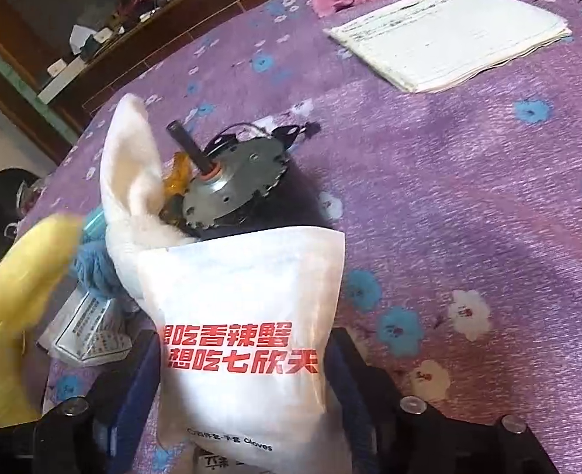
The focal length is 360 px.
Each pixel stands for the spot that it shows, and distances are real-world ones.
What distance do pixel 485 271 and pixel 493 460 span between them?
0.274ft

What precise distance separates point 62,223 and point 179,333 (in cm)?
8.0

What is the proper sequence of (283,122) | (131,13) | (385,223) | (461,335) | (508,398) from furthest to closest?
(131,13) > (283,122) > (385,223) > (461,335) > (508,398)

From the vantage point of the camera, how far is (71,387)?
18.3 centimetres

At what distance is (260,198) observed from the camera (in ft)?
0.459

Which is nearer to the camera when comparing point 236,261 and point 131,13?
point 236,261

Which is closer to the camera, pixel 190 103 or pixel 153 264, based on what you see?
pixel 153 264

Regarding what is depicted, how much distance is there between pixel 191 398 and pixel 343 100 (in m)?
0.203

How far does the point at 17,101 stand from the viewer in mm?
1218

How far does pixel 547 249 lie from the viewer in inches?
4.73

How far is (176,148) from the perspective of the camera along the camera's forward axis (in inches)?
13.09

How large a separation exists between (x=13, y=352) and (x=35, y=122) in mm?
1713

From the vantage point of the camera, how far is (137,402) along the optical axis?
0.080 m

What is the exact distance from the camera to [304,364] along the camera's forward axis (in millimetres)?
101

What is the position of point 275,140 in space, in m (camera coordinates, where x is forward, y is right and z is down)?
(0.161, -0.006, -0.044)

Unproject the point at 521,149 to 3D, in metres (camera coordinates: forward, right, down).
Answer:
(0.153, 0.119, -0.044)

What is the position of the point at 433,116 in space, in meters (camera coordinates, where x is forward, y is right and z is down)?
(0.194, 0.086, -0.071)

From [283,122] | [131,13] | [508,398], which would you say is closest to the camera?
[508,398]

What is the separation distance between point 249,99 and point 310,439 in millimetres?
300

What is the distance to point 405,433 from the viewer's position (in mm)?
71

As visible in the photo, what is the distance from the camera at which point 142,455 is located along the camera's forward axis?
14.2 centimetres

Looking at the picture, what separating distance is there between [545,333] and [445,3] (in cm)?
32.0

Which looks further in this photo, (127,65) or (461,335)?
(127,65)
